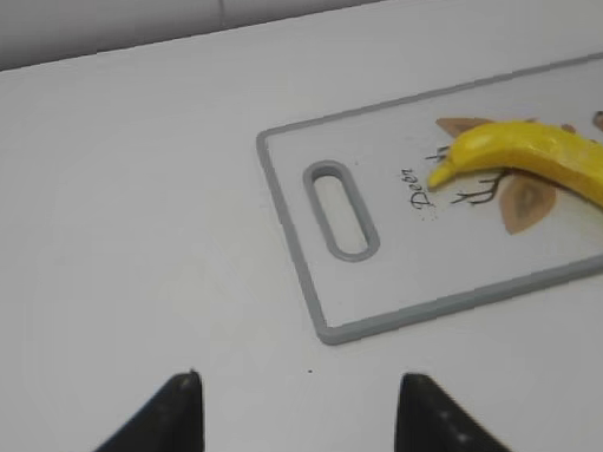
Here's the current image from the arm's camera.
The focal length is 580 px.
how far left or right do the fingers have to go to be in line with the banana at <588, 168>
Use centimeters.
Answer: 21.5 cm right
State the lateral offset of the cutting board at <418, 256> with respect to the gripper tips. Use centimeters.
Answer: 9.1 cm right
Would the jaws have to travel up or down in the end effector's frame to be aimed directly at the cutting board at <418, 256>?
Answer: down
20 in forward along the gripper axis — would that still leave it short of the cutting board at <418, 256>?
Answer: no
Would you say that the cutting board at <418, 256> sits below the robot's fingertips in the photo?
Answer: no
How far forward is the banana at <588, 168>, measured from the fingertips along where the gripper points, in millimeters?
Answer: roughly 324 mm
